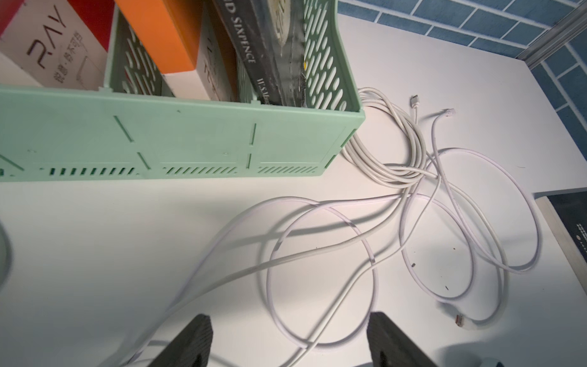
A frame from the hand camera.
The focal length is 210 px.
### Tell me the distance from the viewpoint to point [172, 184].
18.9 centimeters

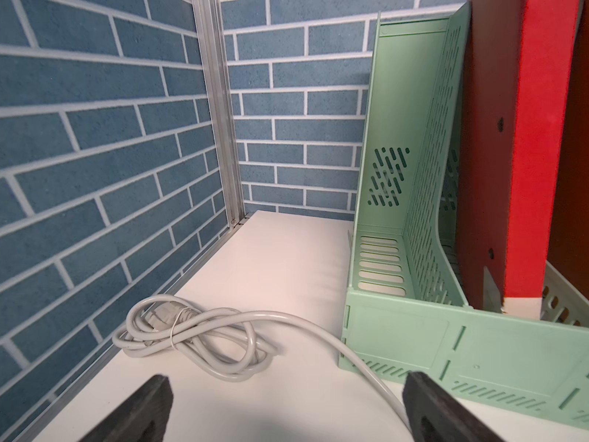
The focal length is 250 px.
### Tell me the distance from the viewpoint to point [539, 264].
15.6 centimeters

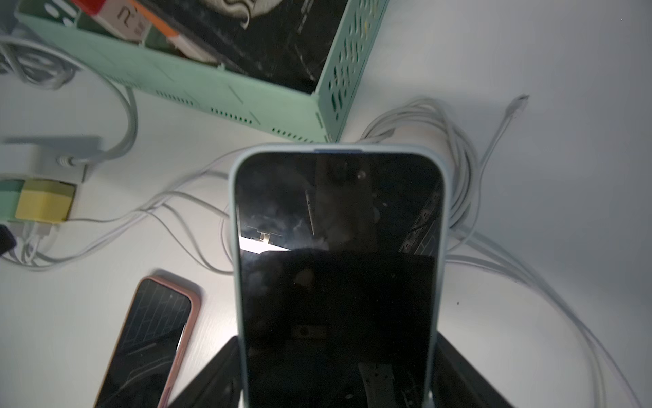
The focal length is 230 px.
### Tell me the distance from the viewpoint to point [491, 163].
22.4 centimeters

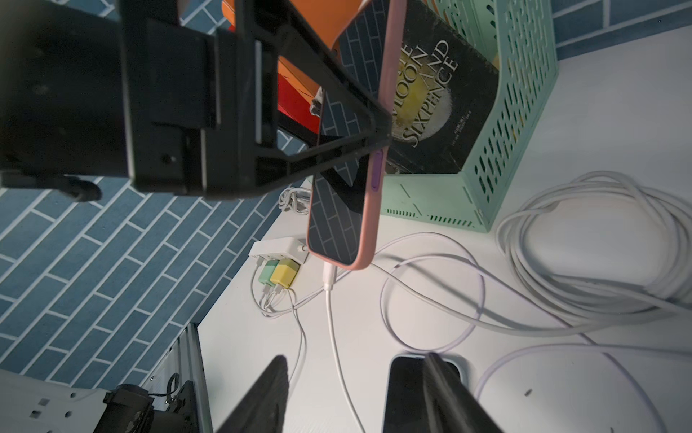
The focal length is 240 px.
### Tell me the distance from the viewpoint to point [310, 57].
9.4 centimeters

